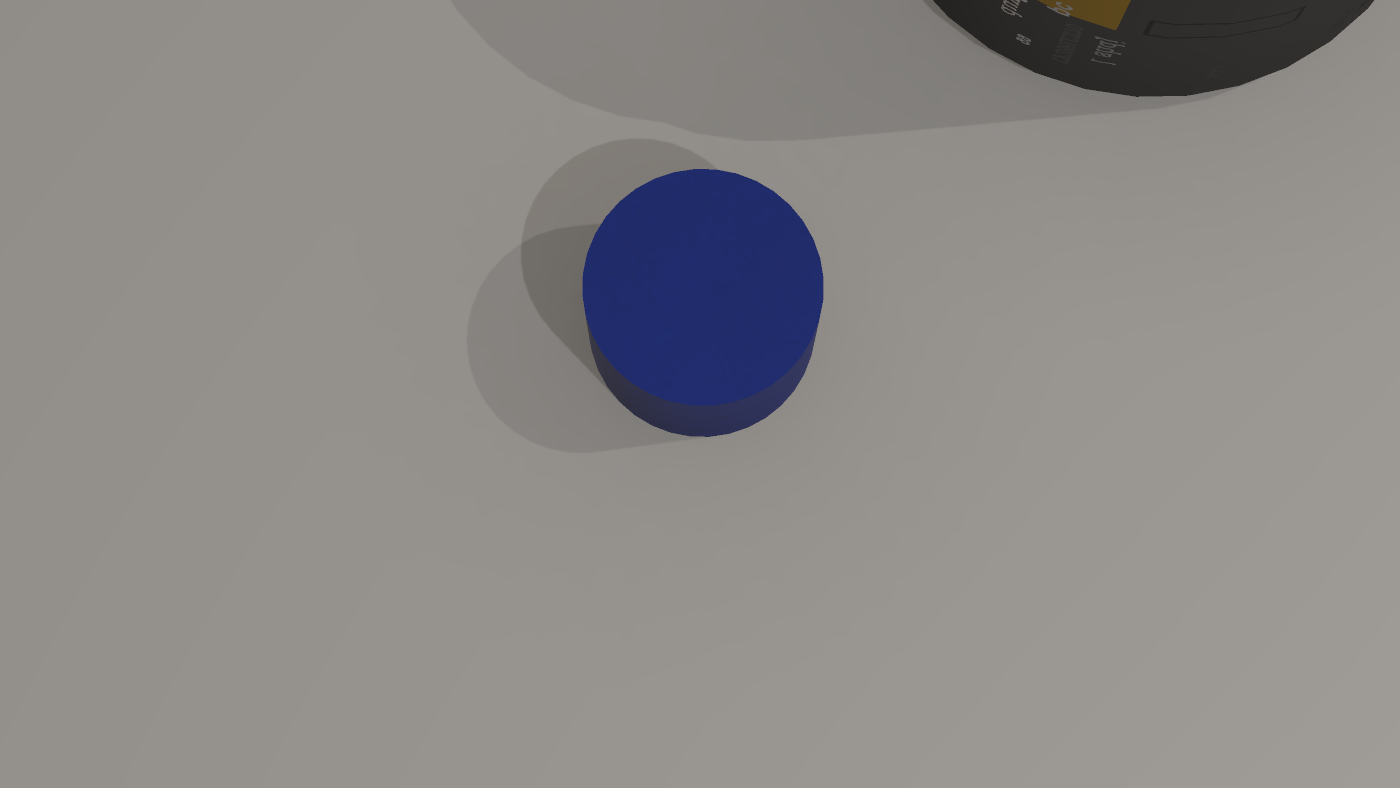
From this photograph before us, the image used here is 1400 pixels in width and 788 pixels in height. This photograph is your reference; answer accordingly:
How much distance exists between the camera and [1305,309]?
44.9 centimetres

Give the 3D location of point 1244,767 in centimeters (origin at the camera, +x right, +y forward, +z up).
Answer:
(7.7, 43.8, -5.3)

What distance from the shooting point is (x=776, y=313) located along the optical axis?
420 mm

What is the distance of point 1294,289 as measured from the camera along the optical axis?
17.68 inches

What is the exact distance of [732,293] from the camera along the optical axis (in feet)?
1.379

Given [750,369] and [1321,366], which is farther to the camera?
[1321,366]

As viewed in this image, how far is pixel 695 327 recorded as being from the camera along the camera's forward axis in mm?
420

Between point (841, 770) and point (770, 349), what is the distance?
0.207ft

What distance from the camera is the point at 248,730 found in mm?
438

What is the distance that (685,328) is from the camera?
0.420 metres

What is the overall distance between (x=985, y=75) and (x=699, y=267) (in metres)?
0.061

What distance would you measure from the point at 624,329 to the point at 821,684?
61 millimetres

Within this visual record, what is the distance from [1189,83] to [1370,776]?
0.102m

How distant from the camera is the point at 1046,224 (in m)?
0.451

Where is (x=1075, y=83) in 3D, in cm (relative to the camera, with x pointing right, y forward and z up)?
(5.4, 44.7, 4.5)

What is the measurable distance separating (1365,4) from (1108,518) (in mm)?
82

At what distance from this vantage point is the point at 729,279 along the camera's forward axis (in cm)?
42.1

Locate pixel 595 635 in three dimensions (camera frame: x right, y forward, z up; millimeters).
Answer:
(-15, 440, -34)

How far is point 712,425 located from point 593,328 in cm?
2.6
